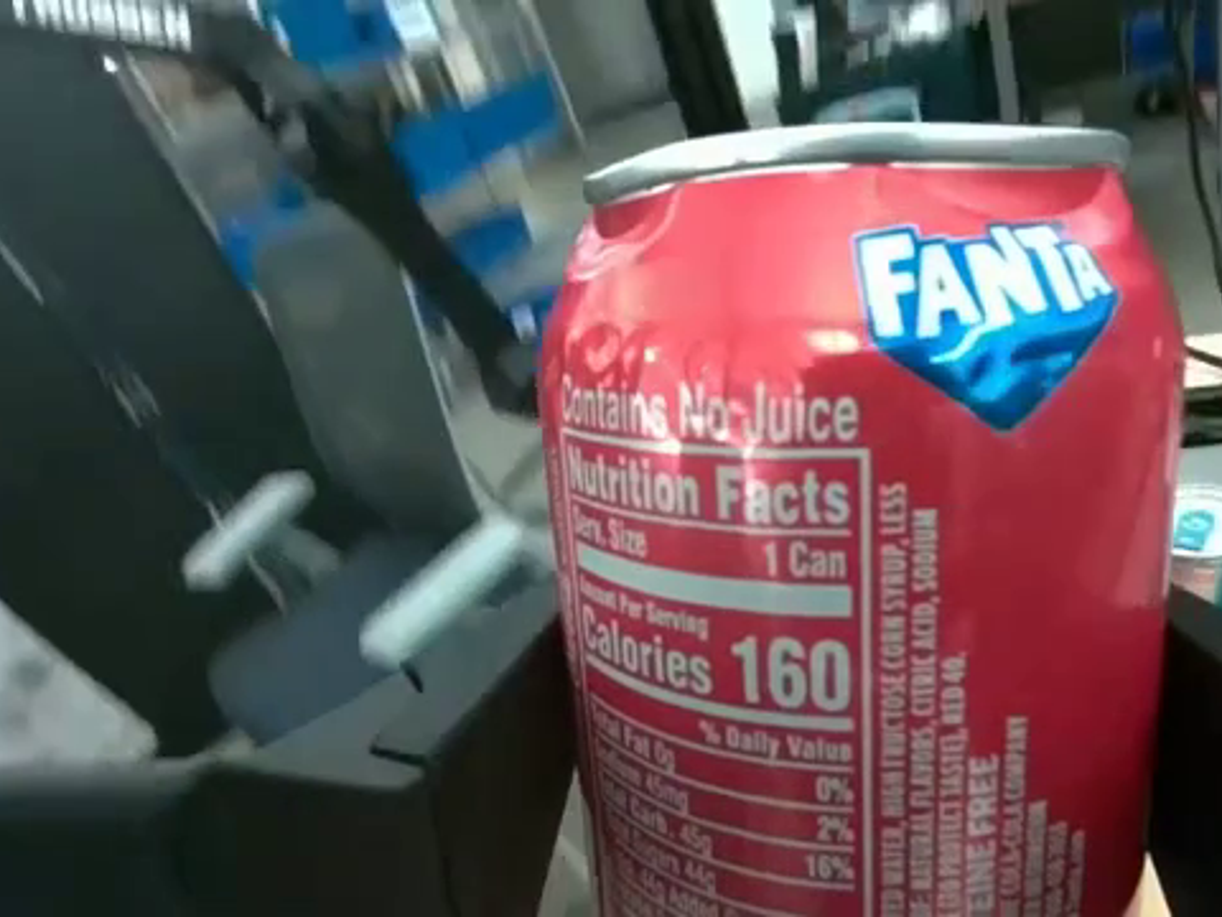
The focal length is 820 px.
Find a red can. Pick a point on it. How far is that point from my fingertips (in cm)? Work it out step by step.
Where the fingertips would meet: pixel (809, 604), depth ≈ 10.9 cm
Red can: pixel (864, 396), depth ≈ 5.7 cm
Ahead = object depth − fingertip depth = 5.7 − 10.9 = -5.2 cm
Right of the fingertips ≈ -0.1 cm
Down from the fingertips ≈ -2.3 cm
Straight-line distance = √(ahead² + right² + down²) = √((-5.2)² + (-0.1)² + (-2.3)²) = 5.7 cm
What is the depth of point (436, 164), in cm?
363.3
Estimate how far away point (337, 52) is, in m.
3.152
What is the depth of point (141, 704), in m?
1.866
